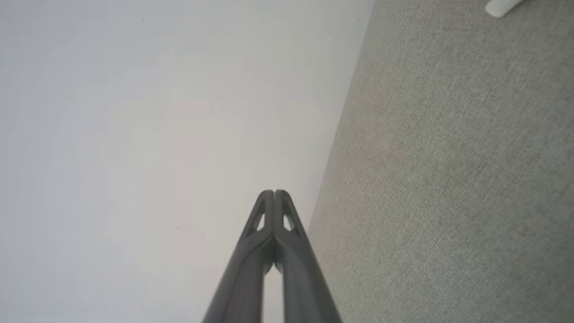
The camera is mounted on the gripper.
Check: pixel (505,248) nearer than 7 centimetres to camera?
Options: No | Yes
No
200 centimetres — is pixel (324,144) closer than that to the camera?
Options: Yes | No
Yes
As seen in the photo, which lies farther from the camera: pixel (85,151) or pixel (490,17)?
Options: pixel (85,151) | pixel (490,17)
pixel (85,151)
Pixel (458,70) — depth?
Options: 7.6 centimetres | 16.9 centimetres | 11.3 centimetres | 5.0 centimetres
16.9 centimetres
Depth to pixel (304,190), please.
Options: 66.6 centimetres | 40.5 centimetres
66.6 centimetres
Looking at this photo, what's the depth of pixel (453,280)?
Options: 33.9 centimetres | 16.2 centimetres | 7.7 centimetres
16.2 centimetres
